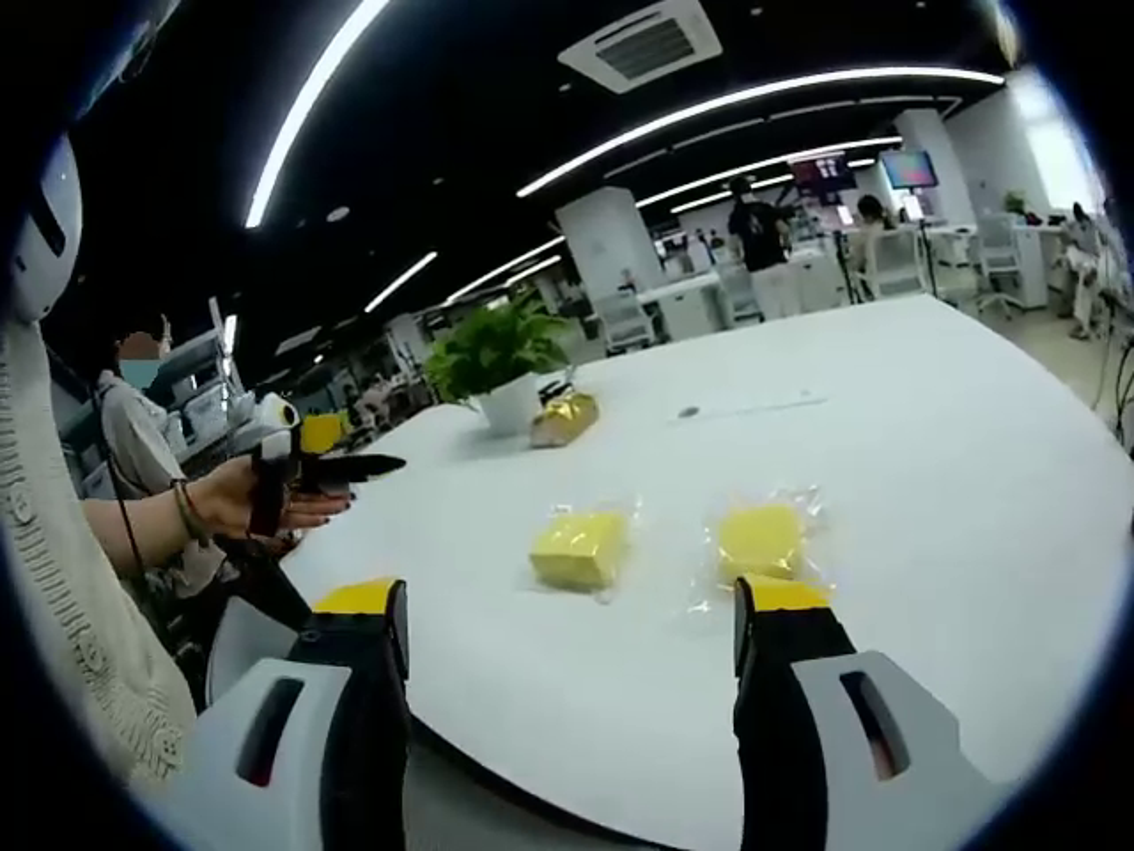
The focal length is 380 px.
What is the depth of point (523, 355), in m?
0.847
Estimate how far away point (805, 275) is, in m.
2.388
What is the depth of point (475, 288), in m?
5.223
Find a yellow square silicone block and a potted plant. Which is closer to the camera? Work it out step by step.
Yellow square silicone block: pixel (576, 554), depth ≈ 34.4 cm
Potted plant: pixel (493, 353), depth ≈ 79.5 cm
Depths: 34.4 < 79.5
Closer to the camera: yellow square silicone block
